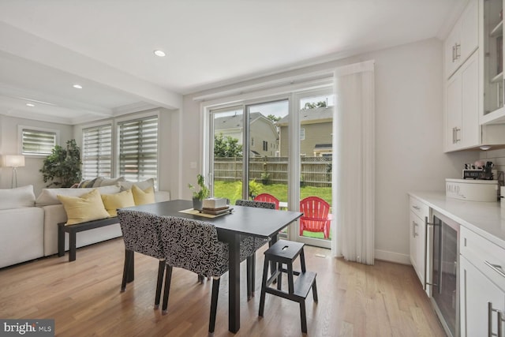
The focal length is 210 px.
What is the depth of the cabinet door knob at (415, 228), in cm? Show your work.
Opposite edges: (415, 221), (415, 237)
Actual size ≈ 16.4 cm
Size in pixels = 237 − 221 = 16 px
Depth = focal length × actual size ÷ size in pixels = 210 × 16.4 ÷ 16 = 215.2 cm
